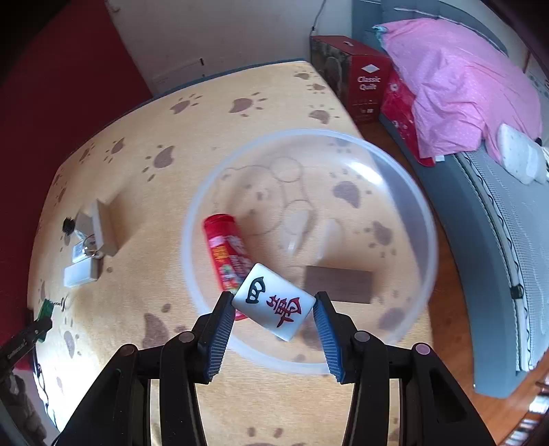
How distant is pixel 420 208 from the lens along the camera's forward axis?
0.161m

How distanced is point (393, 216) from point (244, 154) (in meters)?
0.166

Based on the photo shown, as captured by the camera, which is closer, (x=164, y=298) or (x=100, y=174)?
(x=164, y=298)

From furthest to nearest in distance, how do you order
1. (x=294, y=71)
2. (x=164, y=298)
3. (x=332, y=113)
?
(x=294, y=71), (x=332, y=113), (x=164, y=298)

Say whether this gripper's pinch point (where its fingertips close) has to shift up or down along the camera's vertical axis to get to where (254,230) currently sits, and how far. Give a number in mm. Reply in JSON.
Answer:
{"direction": "up", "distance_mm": 47}

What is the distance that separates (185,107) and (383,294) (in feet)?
1.358

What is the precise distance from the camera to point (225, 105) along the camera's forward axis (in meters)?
0.286

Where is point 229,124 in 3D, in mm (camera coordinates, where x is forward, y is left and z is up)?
(267, 68, 170)

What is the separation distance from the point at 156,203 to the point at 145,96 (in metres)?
1.516

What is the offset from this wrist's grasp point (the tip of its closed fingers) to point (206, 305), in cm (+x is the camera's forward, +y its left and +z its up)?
(2.6, 5.6, -1.4)

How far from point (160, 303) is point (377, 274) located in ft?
0.716

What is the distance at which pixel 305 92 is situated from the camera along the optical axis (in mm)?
280

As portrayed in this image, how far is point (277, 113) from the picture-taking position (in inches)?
10.42

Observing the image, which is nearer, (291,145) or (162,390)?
(162,390)

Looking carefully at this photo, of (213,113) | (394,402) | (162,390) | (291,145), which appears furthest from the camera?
(213,113)

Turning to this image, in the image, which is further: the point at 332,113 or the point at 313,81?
the point at 313,81

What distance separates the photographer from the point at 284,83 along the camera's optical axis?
29.6cm

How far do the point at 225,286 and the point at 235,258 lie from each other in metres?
0.024

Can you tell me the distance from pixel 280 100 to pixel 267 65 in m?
0.167

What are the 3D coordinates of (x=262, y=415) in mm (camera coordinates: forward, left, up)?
(145, 12, -159)

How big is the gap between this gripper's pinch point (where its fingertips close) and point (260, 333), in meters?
0.064

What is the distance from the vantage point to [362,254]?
7.33 inches

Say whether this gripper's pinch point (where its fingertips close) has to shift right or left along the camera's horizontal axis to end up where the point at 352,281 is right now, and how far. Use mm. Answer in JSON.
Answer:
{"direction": "right", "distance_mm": 62}

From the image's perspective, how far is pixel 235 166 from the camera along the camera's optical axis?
23.7cm

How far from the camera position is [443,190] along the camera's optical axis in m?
0.775

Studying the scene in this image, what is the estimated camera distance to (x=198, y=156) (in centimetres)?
25.1

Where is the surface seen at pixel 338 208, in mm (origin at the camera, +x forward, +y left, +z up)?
(204, -63, 34)
